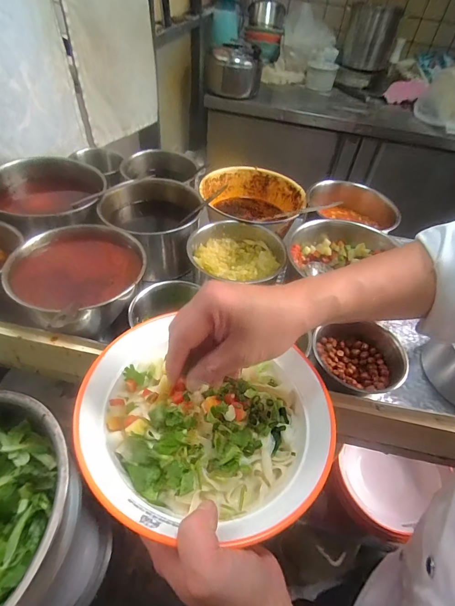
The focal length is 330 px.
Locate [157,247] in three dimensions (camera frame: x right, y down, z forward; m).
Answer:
(-0.117, -0.094, 0.562)

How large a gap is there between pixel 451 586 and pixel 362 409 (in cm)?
17.2

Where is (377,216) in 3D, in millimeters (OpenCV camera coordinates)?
(305, -177, 682)

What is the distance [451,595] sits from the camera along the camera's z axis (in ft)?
0.75

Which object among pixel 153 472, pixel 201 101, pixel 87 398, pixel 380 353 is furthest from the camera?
pixel 201 101

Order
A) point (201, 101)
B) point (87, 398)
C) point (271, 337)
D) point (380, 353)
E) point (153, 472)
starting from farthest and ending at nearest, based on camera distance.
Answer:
point (201, 101) → point (380, 353) → point (87, 398) → point (153, 472) → point (271, 337)

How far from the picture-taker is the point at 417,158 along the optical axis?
140.0 cm

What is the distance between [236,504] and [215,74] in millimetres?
1524

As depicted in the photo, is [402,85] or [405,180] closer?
[405,180]

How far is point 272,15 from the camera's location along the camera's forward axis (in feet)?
5.34

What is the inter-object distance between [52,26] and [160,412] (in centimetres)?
79.6

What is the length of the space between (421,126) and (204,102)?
2.946ft

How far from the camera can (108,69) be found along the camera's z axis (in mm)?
834

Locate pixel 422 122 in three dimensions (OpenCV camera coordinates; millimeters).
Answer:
(808, -749, 1383)

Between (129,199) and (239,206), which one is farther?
(239,206)

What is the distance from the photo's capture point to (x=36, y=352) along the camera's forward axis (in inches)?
16.61

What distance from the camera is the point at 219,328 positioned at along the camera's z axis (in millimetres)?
236

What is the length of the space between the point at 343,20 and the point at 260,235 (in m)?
1.67

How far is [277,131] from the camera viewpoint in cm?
148.1

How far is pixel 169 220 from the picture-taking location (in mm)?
664

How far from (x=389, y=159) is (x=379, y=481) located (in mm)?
1274

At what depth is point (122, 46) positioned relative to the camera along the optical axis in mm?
861
